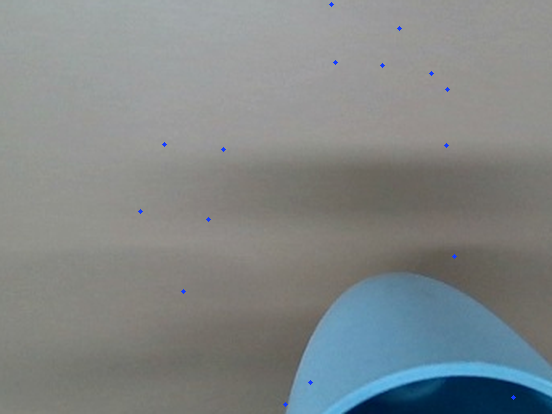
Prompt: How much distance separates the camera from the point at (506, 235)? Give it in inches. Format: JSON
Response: {"answer_in": 12.3}

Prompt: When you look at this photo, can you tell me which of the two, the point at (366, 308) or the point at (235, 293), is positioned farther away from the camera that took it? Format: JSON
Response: {"answer": "point at (235, 293)"}

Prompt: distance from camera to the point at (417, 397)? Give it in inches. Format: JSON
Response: {"answer_in": 9.3}

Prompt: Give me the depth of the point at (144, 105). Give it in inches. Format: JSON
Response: {"answer_in": 12.0}

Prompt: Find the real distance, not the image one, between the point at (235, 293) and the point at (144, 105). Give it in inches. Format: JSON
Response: {"answer_in": 4.1}

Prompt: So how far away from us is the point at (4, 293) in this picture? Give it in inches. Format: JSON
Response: {"answer_in": 13.0}

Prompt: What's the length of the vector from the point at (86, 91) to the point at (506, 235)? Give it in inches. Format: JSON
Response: {"answer_in": 8.6}

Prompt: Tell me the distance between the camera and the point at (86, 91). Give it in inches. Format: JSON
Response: {"answer_in": 12.0}

